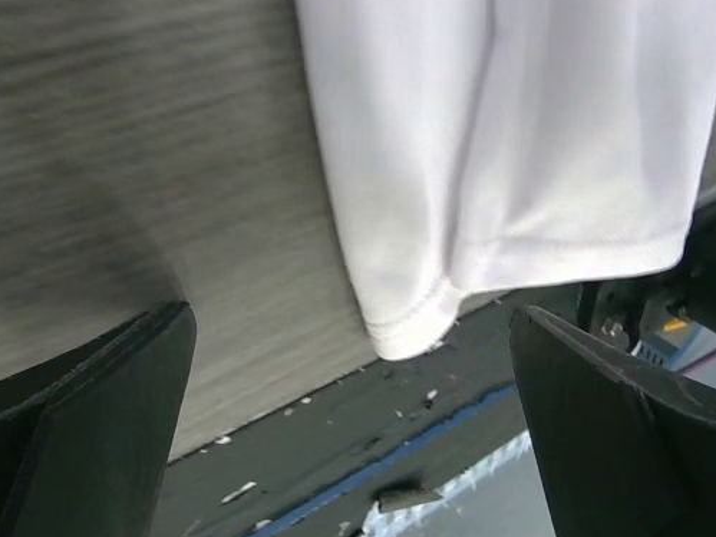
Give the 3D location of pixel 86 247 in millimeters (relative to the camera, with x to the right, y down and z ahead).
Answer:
(-64, -5, 132)

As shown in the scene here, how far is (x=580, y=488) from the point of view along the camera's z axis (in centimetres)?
10.5

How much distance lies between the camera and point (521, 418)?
11.73 inches

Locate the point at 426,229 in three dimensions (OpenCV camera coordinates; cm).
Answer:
(2.2, -1.3, 18.1)

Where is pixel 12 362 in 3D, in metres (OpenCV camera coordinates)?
(-0.083, 0.023, 0.136)

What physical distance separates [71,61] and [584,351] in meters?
0.115

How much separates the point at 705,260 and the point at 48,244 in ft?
0.997

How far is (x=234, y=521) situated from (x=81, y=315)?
0.375 ft

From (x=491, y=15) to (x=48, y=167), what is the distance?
0.126m

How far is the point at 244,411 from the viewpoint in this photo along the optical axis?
188mm

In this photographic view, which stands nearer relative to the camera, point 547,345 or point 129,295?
point 547,345

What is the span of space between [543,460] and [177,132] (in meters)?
0.111

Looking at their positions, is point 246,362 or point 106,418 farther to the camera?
point 246,362

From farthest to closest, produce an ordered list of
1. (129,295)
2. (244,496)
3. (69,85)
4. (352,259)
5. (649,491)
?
(244,496) > (352,259) > (129,295) > (69,85) > (649,491)

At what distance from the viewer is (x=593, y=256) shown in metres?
0.200

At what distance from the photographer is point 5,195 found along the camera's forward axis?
0.384 feet

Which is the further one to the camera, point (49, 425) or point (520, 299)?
point (520, 299)

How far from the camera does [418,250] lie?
0.181 metres

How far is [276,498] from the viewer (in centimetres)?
22.1

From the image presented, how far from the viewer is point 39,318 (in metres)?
0.134

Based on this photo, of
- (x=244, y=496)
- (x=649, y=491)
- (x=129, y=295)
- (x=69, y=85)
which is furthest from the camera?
(x=244, y=496)

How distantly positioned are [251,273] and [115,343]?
5.7cm

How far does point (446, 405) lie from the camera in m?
0.257
